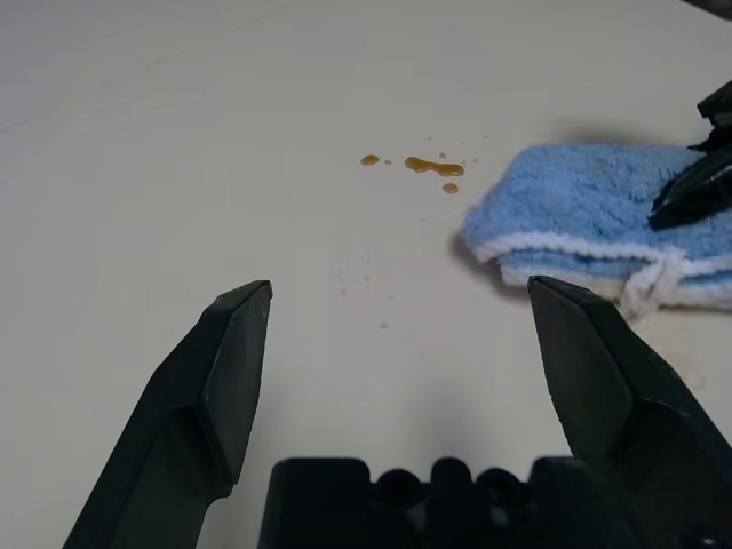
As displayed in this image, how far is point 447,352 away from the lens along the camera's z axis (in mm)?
207

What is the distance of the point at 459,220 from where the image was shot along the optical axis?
0.28 m

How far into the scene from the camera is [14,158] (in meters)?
0.31

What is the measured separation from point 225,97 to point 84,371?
271mm

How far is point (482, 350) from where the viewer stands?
0.682 ft

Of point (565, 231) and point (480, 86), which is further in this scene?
point (480, 86)

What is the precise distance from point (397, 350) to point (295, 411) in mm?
53

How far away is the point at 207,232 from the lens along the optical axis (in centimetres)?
26.2

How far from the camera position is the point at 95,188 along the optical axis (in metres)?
0.29

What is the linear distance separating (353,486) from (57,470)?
0.531ft

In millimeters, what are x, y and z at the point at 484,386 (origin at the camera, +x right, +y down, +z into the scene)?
(50, 47, 195)

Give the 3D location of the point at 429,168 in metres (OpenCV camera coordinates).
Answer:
(0.043, -0.075, 0.315)

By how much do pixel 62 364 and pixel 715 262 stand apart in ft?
1.00

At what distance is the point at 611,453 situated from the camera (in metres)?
0.08

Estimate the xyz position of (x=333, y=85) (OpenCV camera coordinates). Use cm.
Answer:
(-3.1, -17.3, 40.7)

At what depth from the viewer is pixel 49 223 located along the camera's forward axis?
263 millimetres

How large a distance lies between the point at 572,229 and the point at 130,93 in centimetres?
37.2

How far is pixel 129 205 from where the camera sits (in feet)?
0.91

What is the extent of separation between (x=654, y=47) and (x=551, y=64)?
13.2cm

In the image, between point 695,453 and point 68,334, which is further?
point 68,334

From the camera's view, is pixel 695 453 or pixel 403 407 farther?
pixel 403 407

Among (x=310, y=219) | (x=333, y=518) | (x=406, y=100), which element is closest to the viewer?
(x=333, y=518)

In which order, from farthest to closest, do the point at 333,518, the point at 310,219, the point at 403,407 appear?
the point at 310,219 > the point at 403,407 > the point at 333,518
